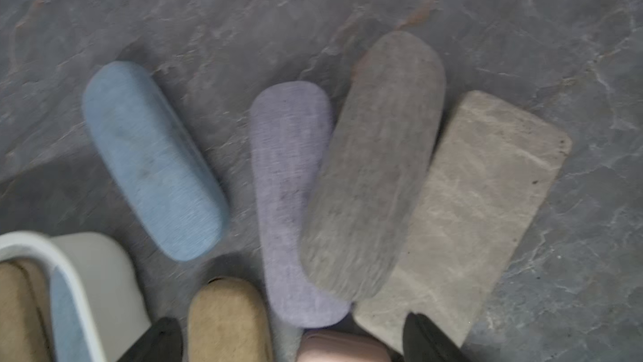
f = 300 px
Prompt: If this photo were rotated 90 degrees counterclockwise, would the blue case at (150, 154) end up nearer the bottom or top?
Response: bottom

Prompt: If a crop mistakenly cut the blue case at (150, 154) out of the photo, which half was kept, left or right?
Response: right

